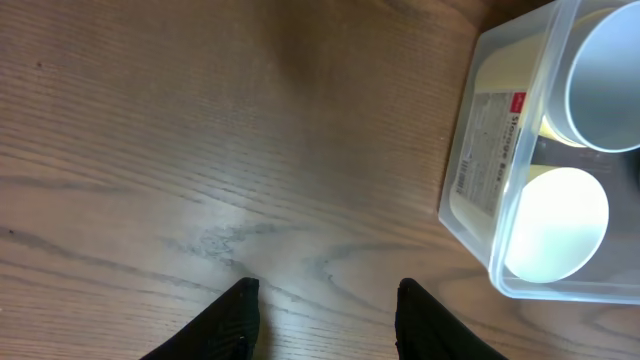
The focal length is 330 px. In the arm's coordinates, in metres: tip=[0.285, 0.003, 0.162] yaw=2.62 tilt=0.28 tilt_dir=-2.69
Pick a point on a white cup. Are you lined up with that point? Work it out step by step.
White cup: pixel (561, 223)
Spot straight below the gripper: (287, 176)
Gap right in the image ≈ 0.167 m
Gap up in the image ≈ -0.014 m
Image right, in the arm's axes = (cos(yaw), sin(yaw)) = (cos(2.62), sin(2.62)) = (-0.867, 0.498)
Image up, in the arm's axes = (-sin(yaw), cos(yaw)) = (-0.498, -0.867)
Move = gap right * image right + gap up * image up = 0.167 * (-0.867, 0.498) + (-0.014) * (-0.498, -0.867) = (-0.138, 0.095) m
Target = tip + move = (0.285, 0.003) + (-0.138, 0.095) = (0.147, 0.098) m
Length of the move = sqrt((-0.138)^2 + 0.095^2) = 0.168 m
Lined up (within 0.02 m)? 0.168 >= 0.02, so no
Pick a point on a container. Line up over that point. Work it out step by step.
Container: pixel (514, 140)
Spot straight below the gripper: (287, 176)
Gap right in the image ≈ 0.122 m
Gap up in the image ≈ 0.038 m
Image right, in the arm's axes = (cos(yaw), sin(yaw)) = (cos(2.62), sin(2.62)) = (-0.867, 0.498)
Image up, in the arm's axes = (-sin(yaw), cos(yaw)) = (-0.498, -0.867)
Move = gap right * image right + gap up * image up = 0.122 * (-0.867, 0.498) + 0.038 * (-0.498, -0.867) = (-0.125, 0.028) m
Target = tip + move = (0.285, 0.003) + (-0.125, 0.028) = (0.160, 0.031) m
Length of the move = sqrt((-0.125)^2 + 0.028^2) = 0.128 m
Lined up before the move (within 0.02 m)? 0.128 >= 0.02, so no
